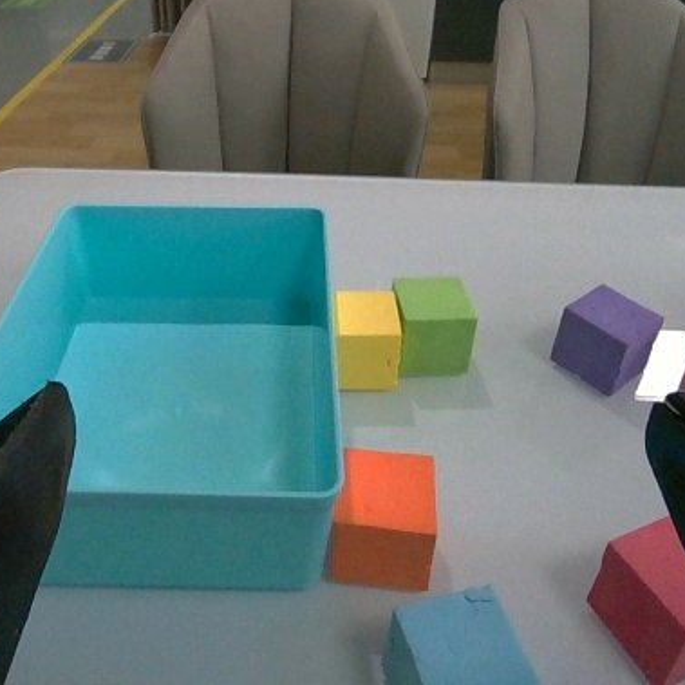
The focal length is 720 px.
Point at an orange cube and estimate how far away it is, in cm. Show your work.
Pixel: (385, 512)
Endpoints: (379, 585), (393, 452)
Span in pixels = √((393 - 379)² + (585 - 452)²) = 134 px
Actual span ≈ 8.2 cm
Depth = focal length · actual span / span in pixels = 720 · 8.2 / 134 = 44.1 cm
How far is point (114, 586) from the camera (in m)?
0.45
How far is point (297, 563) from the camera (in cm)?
43.0
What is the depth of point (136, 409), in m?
0.58
